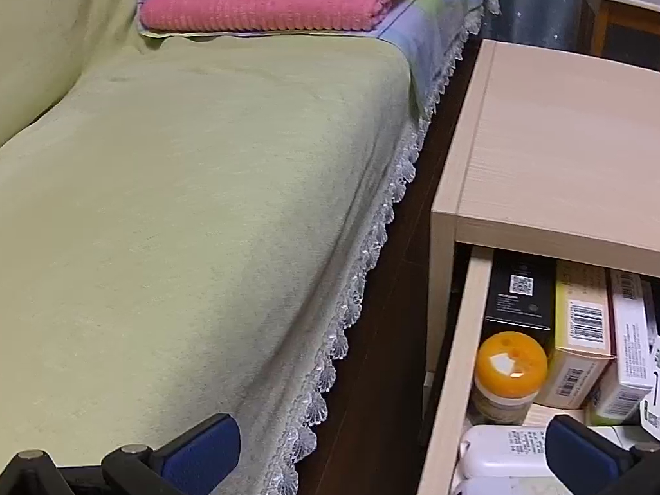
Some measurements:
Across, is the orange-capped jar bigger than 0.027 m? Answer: yes
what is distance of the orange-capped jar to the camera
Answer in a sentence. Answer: The camera is 0.281 m from the orange-capped jar.
